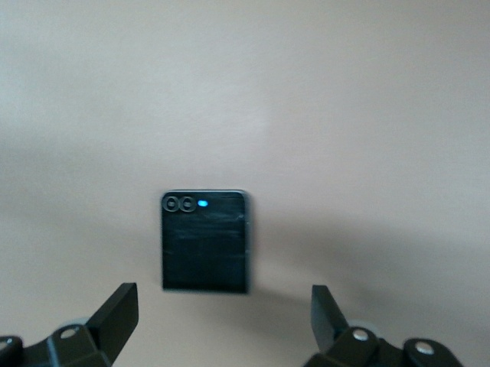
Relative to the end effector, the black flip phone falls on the left.
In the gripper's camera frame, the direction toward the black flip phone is up.
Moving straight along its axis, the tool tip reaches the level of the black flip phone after 0.082 meters.
